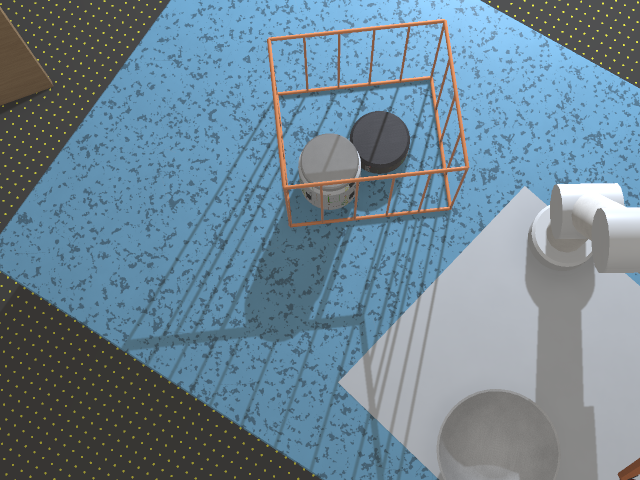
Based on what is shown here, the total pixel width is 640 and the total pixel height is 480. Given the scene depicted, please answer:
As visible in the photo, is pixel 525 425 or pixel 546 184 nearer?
pixel 525 425

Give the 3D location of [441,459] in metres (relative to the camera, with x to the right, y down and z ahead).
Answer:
(0.157, 0.283, 1.271)

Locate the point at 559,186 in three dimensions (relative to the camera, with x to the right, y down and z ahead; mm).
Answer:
(297, -66, 1224)

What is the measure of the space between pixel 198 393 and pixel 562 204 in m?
0.540

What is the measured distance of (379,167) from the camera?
54.17 inches

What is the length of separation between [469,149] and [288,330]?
36.7cm

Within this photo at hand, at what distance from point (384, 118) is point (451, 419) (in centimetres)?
42.6

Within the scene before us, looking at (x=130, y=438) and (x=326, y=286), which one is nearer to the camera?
(x=326, y=286)

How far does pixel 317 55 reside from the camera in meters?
1.452

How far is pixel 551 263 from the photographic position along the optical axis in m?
1.341

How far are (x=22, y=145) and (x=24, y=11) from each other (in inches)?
12.32

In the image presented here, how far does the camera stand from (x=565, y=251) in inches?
52.58

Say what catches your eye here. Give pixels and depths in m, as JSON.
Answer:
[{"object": "can", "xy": [380, 141], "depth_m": 1.381}, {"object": "jar", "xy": [329, 166], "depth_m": 1.309}]

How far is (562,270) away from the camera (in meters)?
1.361

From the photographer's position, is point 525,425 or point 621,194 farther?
point 525,425

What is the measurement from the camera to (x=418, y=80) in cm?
143.7

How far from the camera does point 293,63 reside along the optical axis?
4.756 ft

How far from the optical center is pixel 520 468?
1299 millimetres
